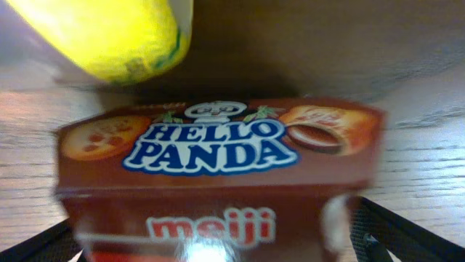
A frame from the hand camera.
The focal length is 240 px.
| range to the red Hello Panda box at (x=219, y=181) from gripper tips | 2.0 inches |
